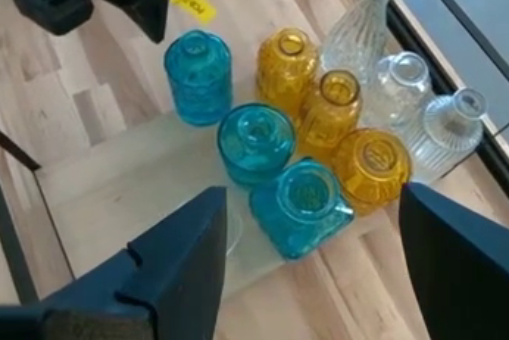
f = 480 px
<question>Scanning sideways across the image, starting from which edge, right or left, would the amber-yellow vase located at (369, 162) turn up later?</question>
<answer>left</answer>
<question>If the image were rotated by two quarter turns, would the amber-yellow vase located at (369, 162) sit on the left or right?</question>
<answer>left</answer>
